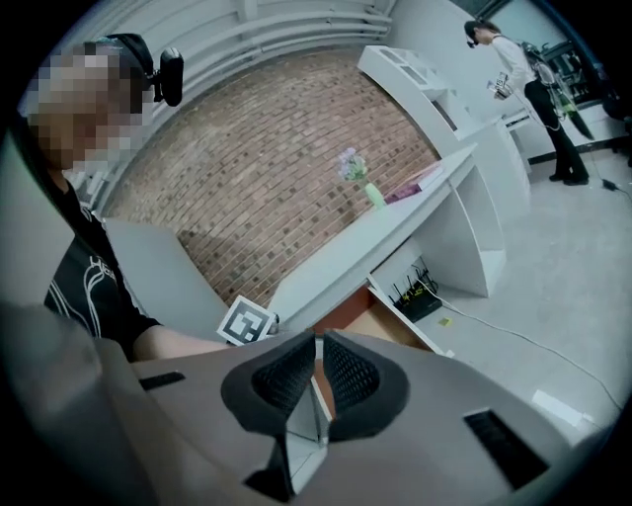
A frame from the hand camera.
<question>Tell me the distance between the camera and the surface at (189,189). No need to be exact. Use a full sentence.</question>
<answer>From the lens, the surface at (189,189) is about 848 mm away.</answer>
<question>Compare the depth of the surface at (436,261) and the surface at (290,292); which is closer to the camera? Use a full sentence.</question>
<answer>In the depth comparison of the surface at (436,261) and the surface at (290,292), the closer one is the surface at (290,292).</answer>
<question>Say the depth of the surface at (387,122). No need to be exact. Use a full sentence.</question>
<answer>The camera's distance to the surface at (387,122) comes out to 1022 mm.</answer>
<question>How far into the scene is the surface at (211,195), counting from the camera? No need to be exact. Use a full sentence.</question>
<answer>The camera's distance to the surface at (211,195) comes out to 881 mm.</answer>
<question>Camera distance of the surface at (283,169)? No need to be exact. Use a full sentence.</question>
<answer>The surface at (283,169) has a depth from the camera of 941 mm.</answer>
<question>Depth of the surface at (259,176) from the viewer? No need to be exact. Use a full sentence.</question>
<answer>In camera coordinates, the surface at (259,176) has a depth of 921 mm.</answer>
